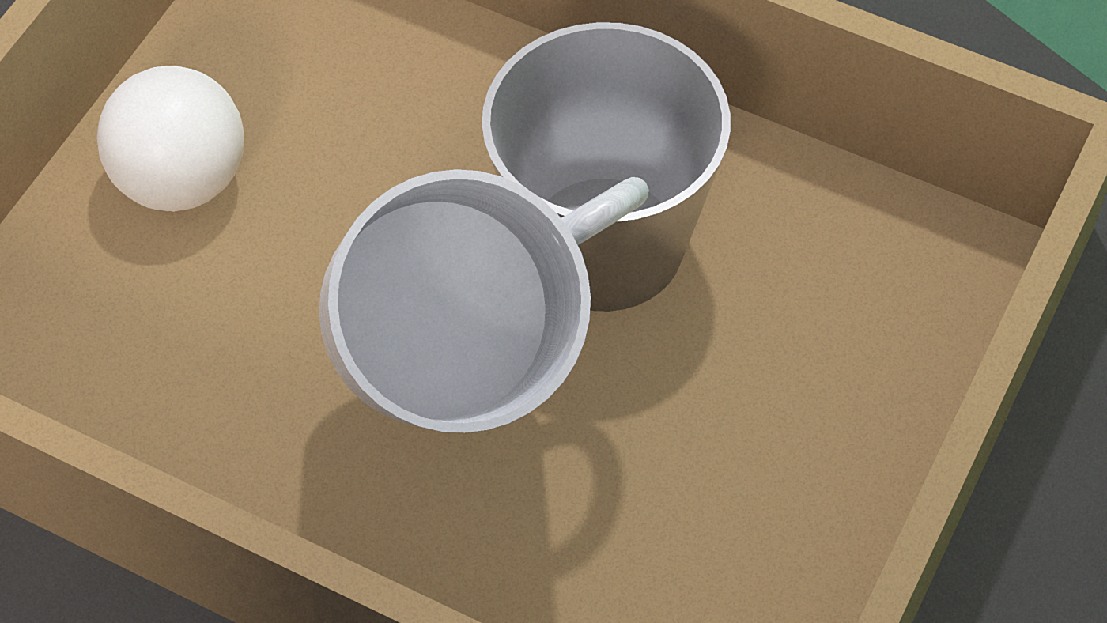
### What's the range from the camera to the point at [180, 77]? Use mm. A rough figure will do. Answer in JSON.
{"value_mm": 839}

### Check whether the distance from the camera to the ball at [170, 138] is below 2000 millimetres. Answer in JSON.
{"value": true}

### Measure how far the cup at [608, 134] and the mug at [462, 298] are from each other. Use mm. A rough figure will do. Answer in JSON.
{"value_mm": 115}

### Depth reading at the point at [349, 444]? Use mm. A rough figure will do. Answer in JSON.
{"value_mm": 814}

### distance from the ball at [170, 138] to the point at [888, 519]? Use mm. A rough figure will do. Answer in JSON.
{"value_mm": 304}

### Straight-line distance, the point at [349, 444] to the point at [756, 202]? Use mm. A rough figure will do. Answer in JSON.
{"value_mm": 192}

### How far is the point at [180, 77] away from the point at [601, 349]? Use mm. A rough figure will do. Answer in JSON.
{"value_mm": 192}

